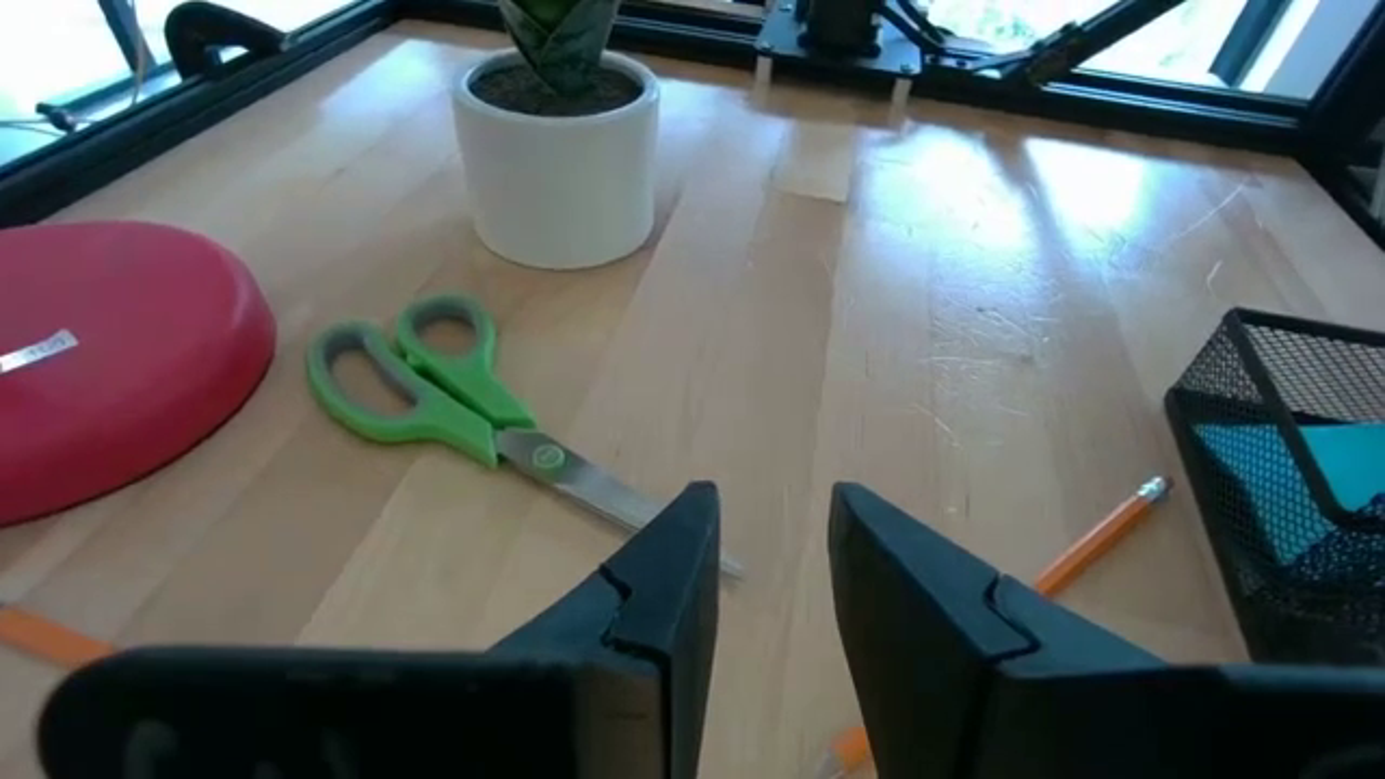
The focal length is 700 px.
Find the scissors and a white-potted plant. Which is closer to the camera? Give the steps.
Scissors: at (468, 414), depth ≈ 25.9 cm
White-potted plant: at (555, 98), depth ≈ 31.9 cm
Comparison: 25.9 < 31.9
Closer to the camera: scissors
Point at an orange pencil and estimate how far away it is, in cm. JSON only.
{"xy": [1089, 548], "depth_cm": 24.5}
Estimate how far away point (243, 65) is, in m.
0.452
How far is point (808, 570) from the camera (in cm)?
23.4
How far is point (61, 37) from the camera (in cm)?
197.5
